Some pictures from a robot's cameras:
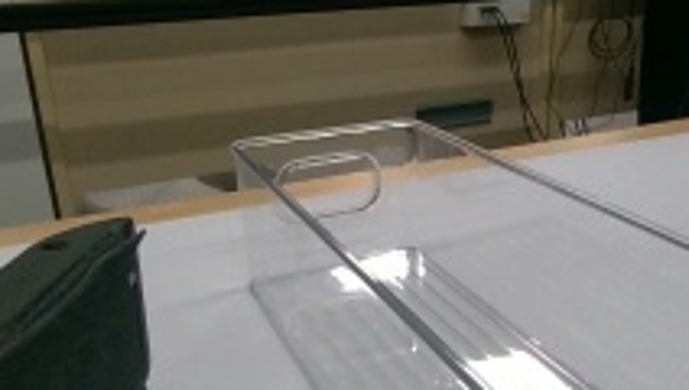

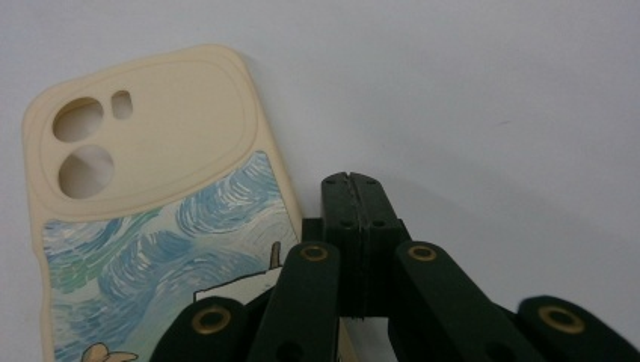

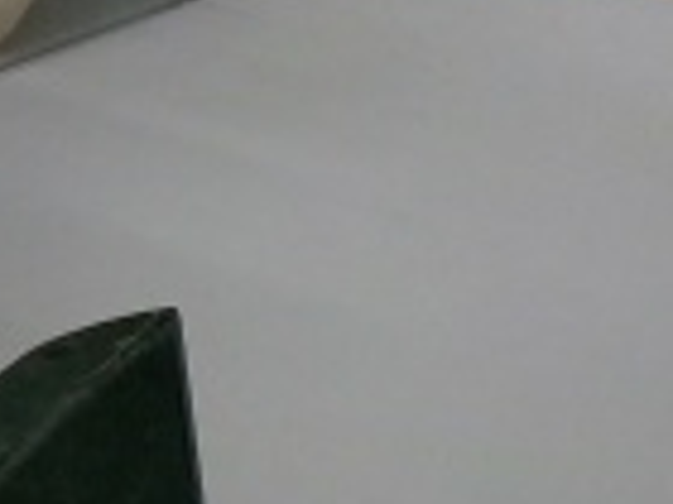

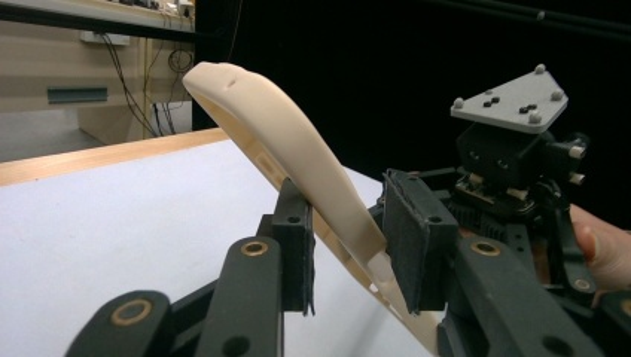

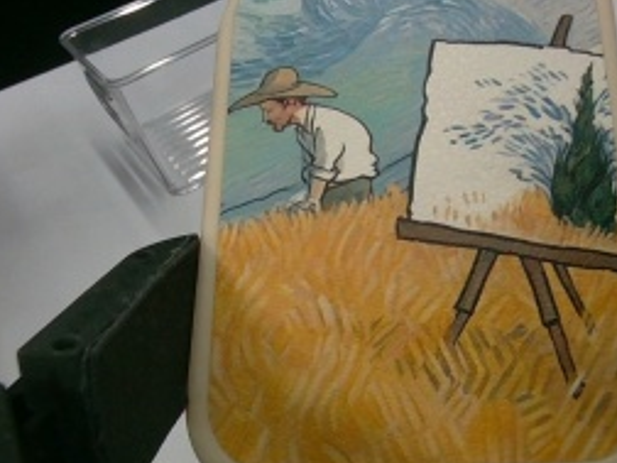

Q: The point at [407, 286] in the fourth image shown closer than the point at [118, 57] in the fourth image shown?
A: Yes.
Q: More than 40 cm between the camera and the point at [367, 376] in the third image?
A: No.
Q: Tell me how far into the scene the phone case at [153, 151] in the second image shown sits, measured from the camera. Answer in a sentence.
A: The picture puts the phone case at [153, 151] in the second image shown at a depth of 11 cm.
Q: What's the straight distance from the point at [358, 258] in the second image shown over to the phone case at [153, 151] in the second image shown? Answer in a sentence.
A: The distance from the point at [358, 258] in the second image shown to the phone case at [153, 151] in the second image shown is 8 cm.
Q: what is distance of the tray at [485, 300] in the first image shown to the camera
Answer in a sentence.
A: From the lens, the tray at [485, 300] in the first image shown is about 32 cm away.
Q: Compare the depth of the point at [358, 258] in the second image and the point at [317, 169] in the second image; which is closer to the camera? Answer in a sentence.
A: Between the point at [358, 258] in the second image and the point at [317, 169] in the second image, the one more in the foreground is the point at [358, 258] in the second image.
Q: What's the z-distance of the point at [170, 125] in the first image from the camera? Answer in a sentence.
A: The picture puts the point at [170, 125] in the first image at a depth of 149 cm.
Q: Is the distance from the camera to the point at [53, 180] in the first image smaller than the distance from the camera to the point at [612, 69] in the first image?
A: Yes.
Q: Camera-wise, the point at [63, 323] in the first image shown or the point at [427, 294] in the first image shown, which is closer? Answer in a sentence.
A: Comparing the point at [63, 323] in the first image shown with the point at [427, 294] in the first image shown, the nearer to the camera is the point at [63, 323] in the first image shown.
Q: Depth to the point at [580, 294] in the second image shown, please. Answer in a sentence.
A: The point at [580, 294] in the second image shown appears at a camera distance of 11 cm.
